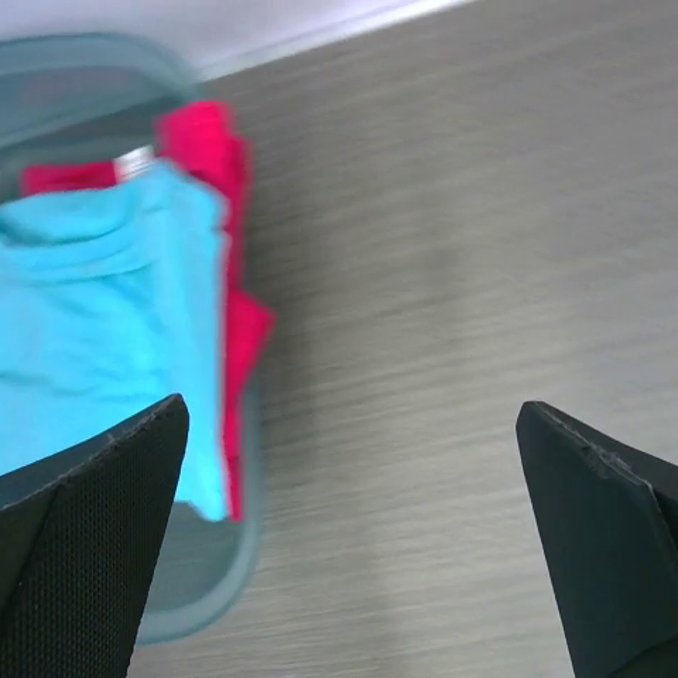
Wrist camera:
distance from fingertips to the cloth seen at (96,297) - 28 centimetres
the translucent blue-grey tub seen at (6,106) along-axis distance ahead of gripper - 27 centimetres
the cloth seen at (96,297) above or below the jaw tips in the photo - above
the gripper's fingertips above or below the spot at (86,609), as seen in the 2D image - above
